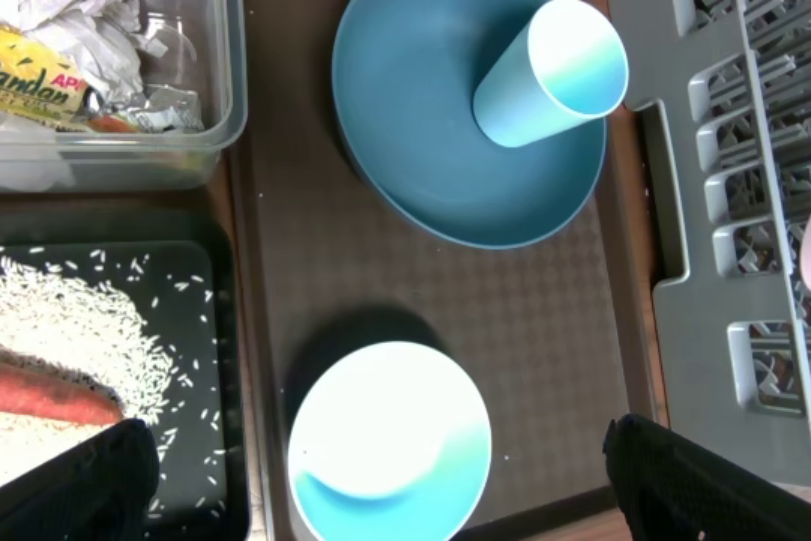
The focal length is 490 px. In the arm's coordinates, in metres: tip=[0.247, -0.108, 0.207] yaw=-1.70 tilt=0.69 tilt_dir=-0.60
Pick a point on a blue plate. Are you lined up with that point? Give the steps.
Blue plate: at (491, 196)
Where the gripper would land if lowered vertically: (252, 377)
Error right in the picture ≈ 0.166 m
Error up in the picture ≈ 0.129 m
Picture right, in the arm's axes = (cos(yaw), sin(yaw)) = (cos(-1.70), sin(-1.70)) = (-0.129, -0.992)
Picture up, in the arm's axes = (-sin(yaw), cos(yaw)) = (0.992, -0.129)
Move = error right × picture right + error up × picture up = 0.166 × (-0.129, -0.992) + 0.129 × (0.992, -0.129) = (0.107, -0.181) m
Goal = tip + move = (0.247, -0.108) + (0.107, -0.181) = (0.354, -0.289) m
Length of the move = √(0.107² + (-0.181)²) = 0.210 m
Lined up (within 0.02 m)? 0.210 ≥ 0.02, so no
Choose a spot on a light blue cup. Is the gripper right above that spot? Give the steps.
Light blue cup: at (556, 50)
Where the gripper would land if lowered vertically: (252, 377)
Error right in the picture ≈ 0.183 m
Error up in the picture ≈ 0.216 m
Picture right, in the arm's axes = (cos(yaw), sin(yaw)) = (cos(-1.70), sin(-1.70)) = (-0.129, -0.992)
Picture up, in the arm's axes = (-sin(yaw), cos(yaw)) = (0.992, -0.129)
Move = error right × picture right + error up × picture up = 0.183 × (-0.129, -0.992) + 0.216 × (0.992, -0.129) = (0.191, -0.209) m
Goal = tip + move = (0.247, -0.108) + (0.191, -0.209) = (0.438, -0.317) m
Length of the move = √(0.191² + (-0.209)²) = 0.283 m
Lined up (within 0.02 m)? 0.283 ≥ 0.02, so no
